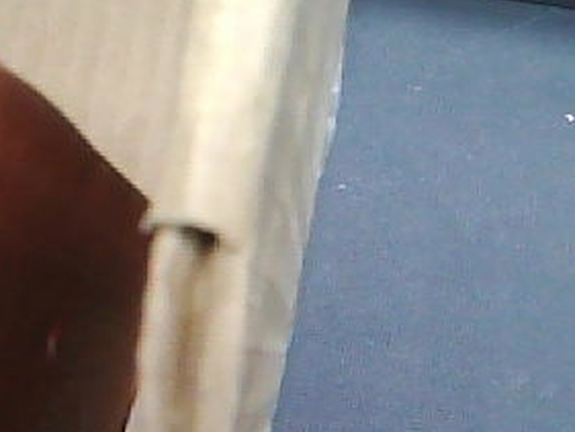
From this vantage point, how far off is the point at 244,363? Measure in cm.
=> About 8.9 centimeters
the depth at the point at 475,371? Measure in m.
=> About 0.591 meters
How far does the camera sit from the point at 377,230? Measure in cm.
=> About 65.8 centimeters
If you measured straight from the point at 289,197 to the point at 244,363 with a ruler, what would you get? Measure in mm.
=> About 35 millimeters
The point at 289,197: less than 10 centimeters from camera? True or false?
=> False
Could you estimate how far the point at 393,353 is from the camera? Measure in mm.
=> About 595 millimeters
